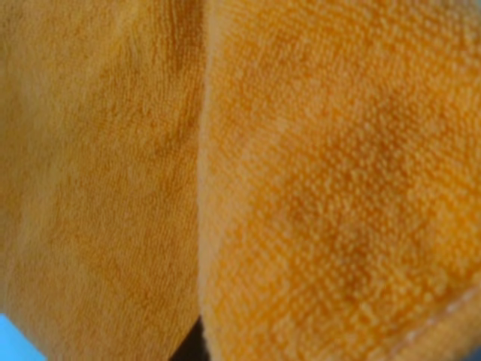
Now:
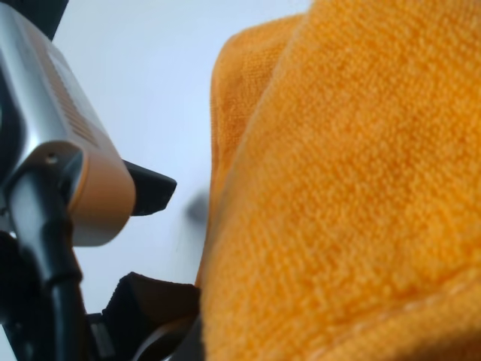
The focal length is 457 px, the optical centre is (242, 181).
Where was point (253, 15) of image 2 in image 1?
out of view
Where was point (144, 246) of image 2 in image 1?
out of view
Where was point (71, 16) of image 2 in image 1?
out of view
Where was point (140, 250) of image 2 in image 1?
out of view
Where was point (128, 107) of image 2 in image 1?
out of view
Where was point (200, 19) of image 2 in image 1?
out of view
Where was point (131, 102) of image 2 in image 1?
out of view
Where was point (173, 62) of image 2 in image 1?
out of view
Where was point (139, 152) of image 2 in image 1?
out of view
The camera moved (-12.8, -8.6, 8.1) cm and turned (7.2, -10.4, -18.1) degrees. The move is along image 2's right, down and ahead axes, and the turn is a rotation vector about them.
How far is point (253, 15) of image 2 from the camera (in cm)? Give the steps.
In image 1: out of view, so can't triangulate
Depth ≈ 22.5 cm
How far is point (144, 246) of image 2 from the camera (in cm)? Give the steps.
In image 1: out of view, so can't triangulate
Depth ≈ 25.8 cm
